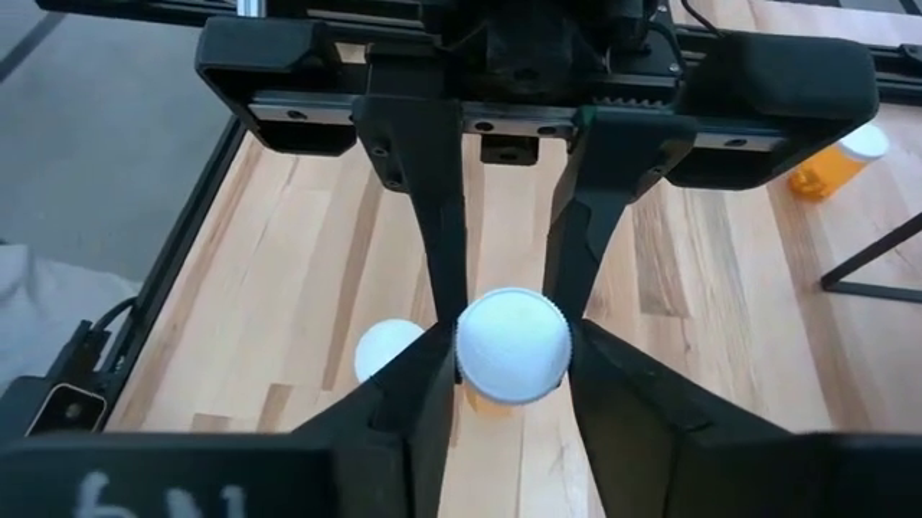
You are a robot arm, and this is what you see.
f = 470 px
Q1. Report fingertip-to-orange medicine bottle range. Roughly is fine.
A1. Distance is 436 millimeters.

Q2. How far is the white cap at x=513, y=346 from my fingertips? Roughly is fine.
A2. Close to 6 millimeters.

